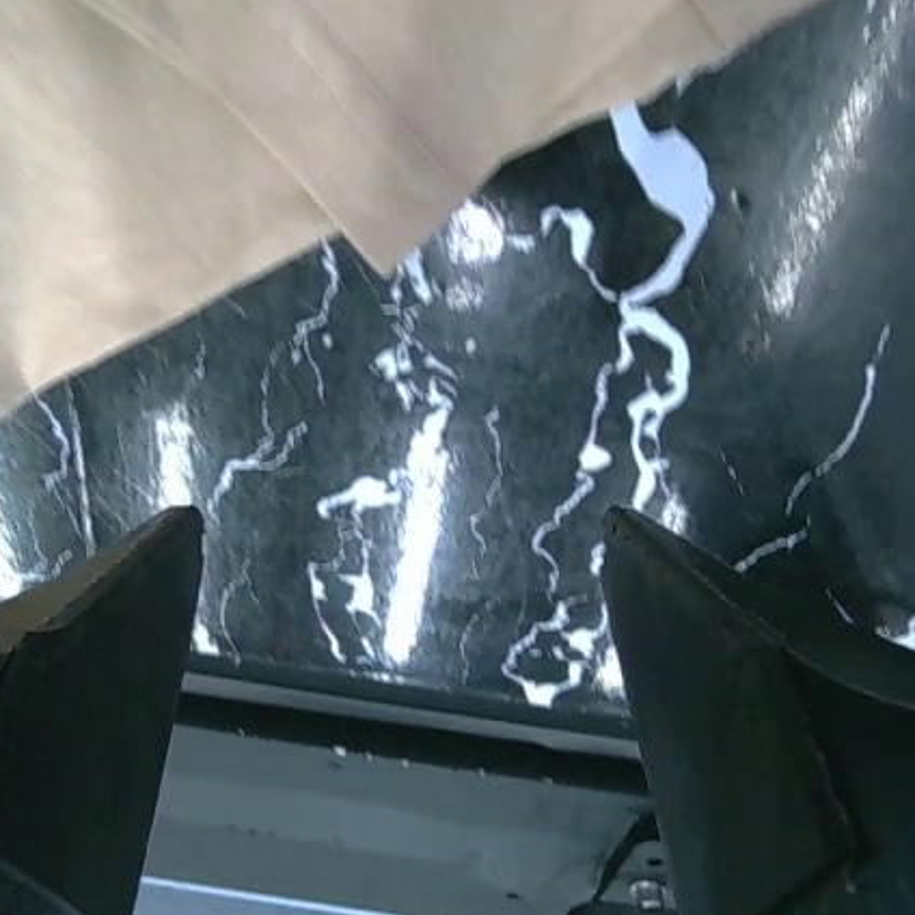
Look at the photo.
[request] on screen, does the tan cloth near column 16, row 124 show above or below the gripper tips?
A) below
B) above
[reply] B)
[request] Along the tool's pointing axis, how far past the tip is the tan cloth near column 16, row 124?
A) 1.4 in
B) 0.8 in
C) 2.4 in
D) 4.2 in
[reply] C)
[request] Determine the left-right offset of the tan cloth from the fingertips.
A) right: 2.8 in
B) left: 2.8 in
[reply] B)
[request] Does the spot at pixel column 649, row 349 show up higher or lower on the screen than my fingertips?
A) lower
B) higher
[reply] B)
